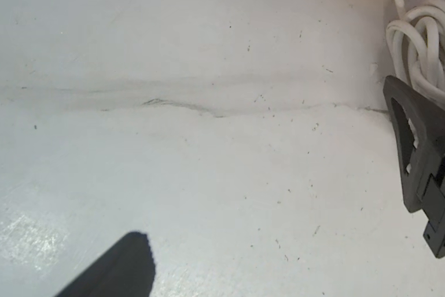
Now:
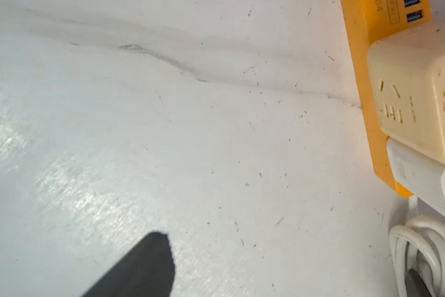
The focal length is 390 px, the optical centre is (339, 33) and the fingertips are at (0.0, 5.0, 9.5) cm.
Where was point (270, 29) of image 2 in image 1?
[269, 57]
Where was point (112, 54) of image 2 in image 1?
[138, 111]
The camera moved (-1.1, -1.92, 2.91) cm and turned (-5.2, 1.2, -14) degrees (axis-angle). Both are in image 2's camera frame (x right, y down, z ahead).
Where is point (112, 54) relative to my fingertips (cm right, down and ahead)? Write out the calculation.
Same point in image 1: (138, 111)
Lens distortion: small, but non-square pixels can throw off triangulation
Estimated depth ≈ 21.3 cm
Right of the camera = (x - centre x) × depth / focal length = (112 - 339) × 21.3 / 390 = -12.4 cm
Down from the camera = (y - centre y) × depth / focal length = (54 - 33) × 21.3 / 390 = 1.1 cm
From the fingertips = (right, down, depth) - fingertips = (-12.4, 1.1, 21.3) - (0.0, 5.0, 9.5) = (-12.4, -3.9, 11.8) cm
Between the fingers? no
